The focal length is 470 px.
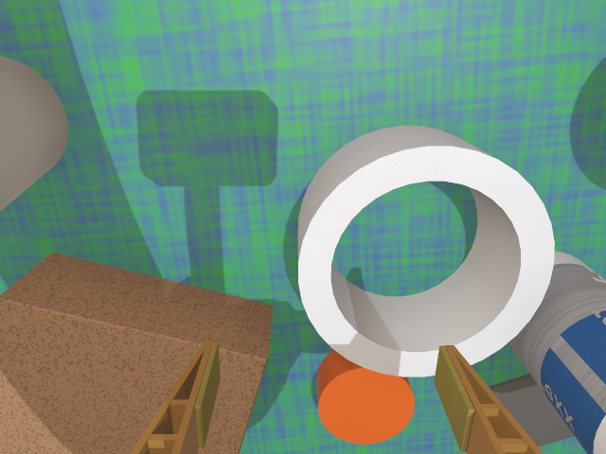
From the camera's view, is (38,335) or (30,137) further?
(38,335)

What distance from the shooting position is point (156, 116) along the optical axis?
21.2 cm

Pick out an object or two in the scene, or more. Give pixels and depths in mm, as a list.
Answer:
- box [118,357]: 201 mm
- cylinder [362,401]: 243 mm

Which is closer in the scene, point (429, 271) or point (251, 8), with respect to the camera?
point (251, 8)

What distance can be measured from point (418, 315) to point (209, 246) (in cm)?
10.8

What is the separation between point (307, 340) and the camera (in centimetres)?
25.5

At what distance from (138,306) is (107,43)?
116 mm

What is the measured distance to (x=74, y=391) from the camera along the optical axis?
0.681 ft

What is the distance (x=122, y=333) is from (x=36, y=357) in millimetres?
40

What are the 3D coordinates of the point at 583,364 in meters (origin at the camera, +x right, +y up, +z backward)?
(0.103, -0.051, -0.173)

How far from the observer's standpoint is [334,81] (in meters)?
0.207

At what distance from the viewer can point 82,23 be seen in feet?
0.648

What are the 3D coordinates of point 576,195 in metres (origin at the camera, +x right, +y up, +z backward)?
(0.132, 0.015, -0.227)

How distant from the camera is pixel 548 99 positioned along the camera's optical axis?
0.693ft

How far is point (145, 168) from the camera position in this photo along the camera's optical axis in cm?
22.0

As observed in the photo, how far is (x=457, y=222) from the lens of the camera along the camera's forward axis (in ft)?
0.761

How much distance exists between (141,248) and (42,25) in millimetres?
107

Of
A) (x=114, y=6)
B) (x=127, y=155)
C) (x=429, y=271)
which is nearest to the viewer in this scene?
(x=114, y=6)
